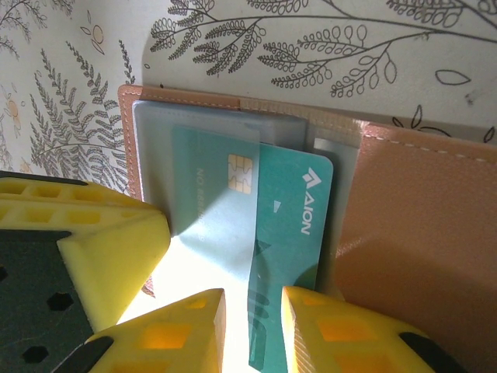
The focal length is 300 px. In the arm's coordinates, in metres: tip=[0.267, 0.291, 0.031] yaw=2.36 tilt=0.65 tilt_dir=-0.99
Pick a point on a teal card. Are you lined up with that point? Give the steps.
Teal card: at (290, 233)
Spot straight below the gripper: (265, 291)
Error right in the image ~ 0.009 m
Error up in the image ~ 0.024 m
Image right, in the arm's axes = (cos(yaw), sin(yaw)) = (cos(2.36), sin(2.36)) = (-0.710, 0.704)
Image up, in the arm's axes = (-sin(yaw), cos(yaw)) = (-0.704, -0.710)
Move = error right * image right + error up * image up = 0.009 * (-0.710, 0.704) + 0.024 * (-0.704, -0.710) = (-0.023, -0.011) m
Goal = tip + move = (0.267, 0.291) + (-0.023, -0.011) = (0.244, 0.280) m
Distance to move = sqrt((-0.023)**2 + (-0.011)**2) = 0.025 m
Lined up (within 0.02 m)? 0.025 >= 0.02, so no
